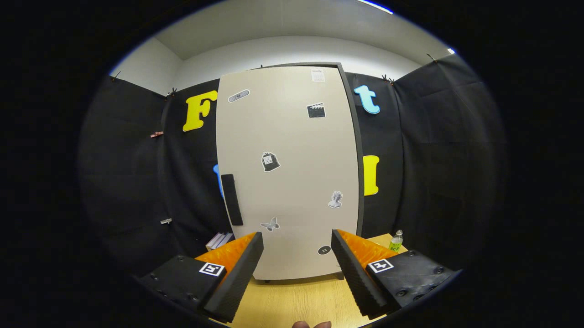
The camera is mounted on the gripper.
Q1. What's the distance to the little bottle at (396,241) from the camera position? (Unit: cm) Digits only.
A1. 52.6

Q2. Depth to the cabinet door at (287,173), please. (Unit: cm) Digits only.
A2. 35.5

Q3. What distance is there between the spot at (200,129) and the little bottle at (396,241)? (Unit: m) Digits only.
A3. 1.272

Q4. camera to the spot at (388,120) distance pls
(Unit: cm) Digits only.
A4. 90.1

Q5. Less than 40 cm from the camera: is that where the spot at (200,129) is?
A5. no

